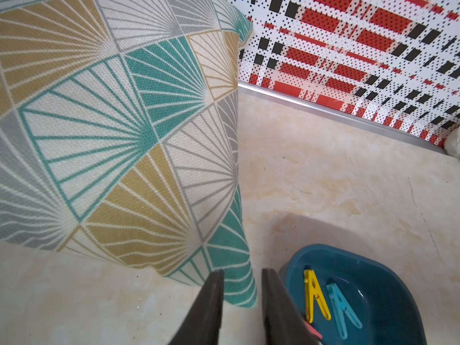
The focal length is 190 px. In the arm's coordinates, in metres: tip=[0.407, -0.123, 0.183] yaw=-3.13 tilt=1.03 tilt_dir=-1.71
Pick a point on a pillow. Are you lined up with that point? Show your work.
Pillow: pixel (97, 135)
Going straight down, the gripper lands at: (207, 290)
Error right in the image ~ -0.093 m
Error up in the image ~ 0.079 m
Image right, in the arm's axes = (cos(yaw), sin(yaw)) = (cos(-3.13), sin(-3.13)) = (-1.000, -0.012)
Image up, in the arm's axes = (-sin(yaw), cos(yaw)) = (0.012, -1.000)
Move = error right * image right + error up * image up = -0.093 * (-1.000, -0.012) + 0.079 * (0.012, -1.000) = (0.094, -0.078) m
Goal = tip + move = (0.407, -0.123) + (0.094, -0.078) = (0.501, -0.201) m
Distance to move = sqrt(0.094**2 + (-0.078)**2) = 0.122 m
Lined up (within 0.02 m)? 0.122 >= 0.02, so no
